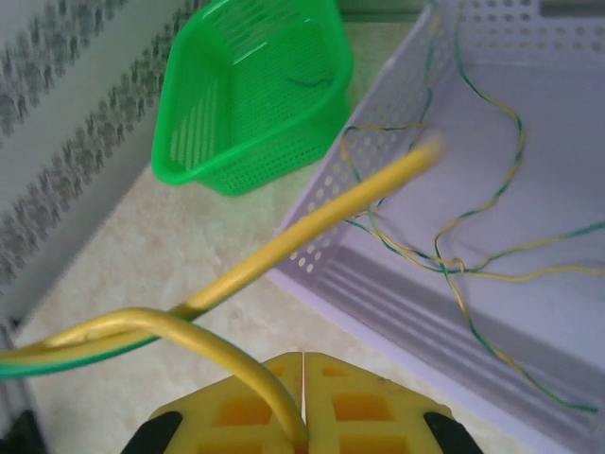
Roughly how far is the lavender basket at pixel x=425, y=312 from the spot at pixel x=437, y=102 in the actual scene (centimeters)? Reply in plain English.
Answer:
Close to 23.4 centimeters.
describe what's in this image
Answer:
A yellow gripper with a yellow and green wire in front of it, above a green basket and a pale purple basket with more wires inside, on a light mottled surface.
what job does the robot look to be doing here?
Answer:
It seems to be moving wires between the two baskets.
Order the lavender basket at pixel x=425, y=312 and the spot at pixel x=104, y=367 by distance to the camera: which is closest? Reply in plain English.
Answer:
The lavender basket at pixel x=425, y=312, it seems.
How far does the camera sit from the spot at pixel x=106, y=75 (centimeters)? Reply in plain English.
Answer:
That's 61.8 centimeters.
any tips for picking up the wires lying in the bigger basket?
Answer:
Grip one strand and lift slowly, since they cross over each other and could snag or pull the others along.
